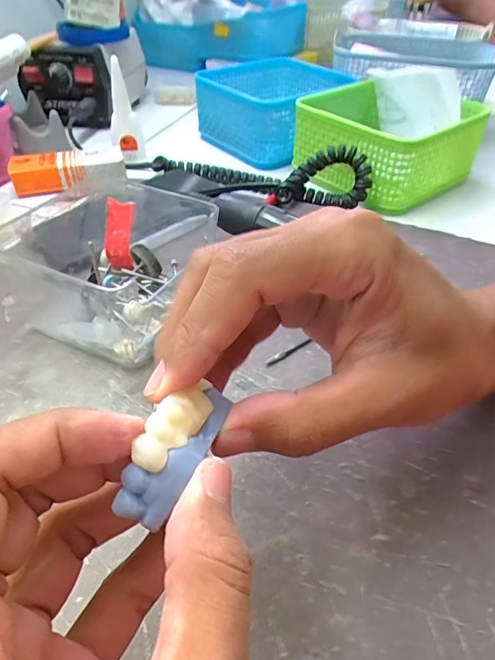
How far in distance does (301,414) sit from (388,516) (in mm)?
92

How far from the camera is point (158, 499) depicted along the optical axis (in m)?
0.121

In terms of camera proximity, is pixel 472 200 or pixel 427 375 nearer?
pixel 427 375

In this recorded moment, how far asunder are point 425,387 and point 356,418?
2.7cm

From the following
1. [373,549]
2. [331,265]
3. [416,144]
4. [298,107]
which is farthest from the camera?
[298,107]

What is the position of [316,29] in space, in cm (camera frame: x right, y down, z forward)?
(10.3, -44.9, 70.2)

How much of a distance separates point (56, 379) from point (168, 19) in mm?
663

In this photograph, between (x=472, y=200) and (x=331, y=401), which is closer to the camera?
(x=331, y=401)

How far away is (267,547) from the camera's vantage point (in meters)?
0.189

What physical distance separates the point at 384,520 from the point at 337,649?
0.053 metres

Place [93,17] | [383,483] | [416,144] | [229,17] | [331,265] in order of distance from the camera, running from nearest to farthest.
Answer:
[331,265] → [383,483] → [416,144] → [93,17] → [229,17]

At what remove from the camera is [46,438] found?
11.0 centimetres

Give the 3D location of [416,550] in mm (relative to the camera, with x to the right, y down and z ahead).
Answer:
(68, 89, 189)

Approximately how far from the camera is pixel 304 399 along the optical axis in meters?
0.144

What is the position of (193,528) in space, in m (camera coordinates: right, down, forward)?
(-0.012, 0.046, 0.109)

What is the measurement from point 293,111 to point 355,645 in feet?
1.353

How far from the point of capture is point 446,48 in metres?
0.500

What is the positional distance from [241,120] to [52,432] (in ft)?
1.350

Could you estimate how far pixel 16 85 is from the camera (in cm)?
50.5

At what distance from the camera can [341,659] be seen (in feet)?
0.529

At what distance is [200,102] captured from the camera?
48.5 cm

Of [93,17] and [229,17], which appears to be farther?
[229,17]

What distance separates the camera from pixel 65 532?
13.2cm
